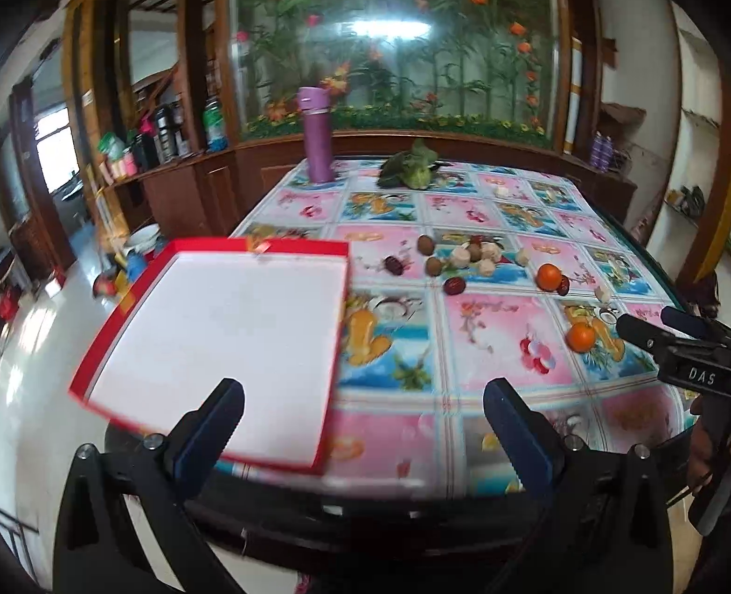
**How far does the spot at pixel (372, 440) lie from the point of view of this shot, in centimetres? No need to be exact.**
19 cm.

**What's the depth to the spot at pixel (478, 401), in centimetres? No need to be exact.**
About 21 cm from the camera.

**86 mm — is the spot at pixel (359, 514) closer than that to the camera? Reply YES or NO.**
NO.

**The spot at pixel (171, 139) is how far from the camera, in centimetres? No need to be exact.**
It's 125 cm away.

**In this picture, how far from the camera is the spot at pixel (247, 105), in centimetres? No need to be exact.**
118 cm.

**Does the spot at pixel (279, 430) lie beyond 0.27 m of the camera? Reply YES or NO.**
NO.

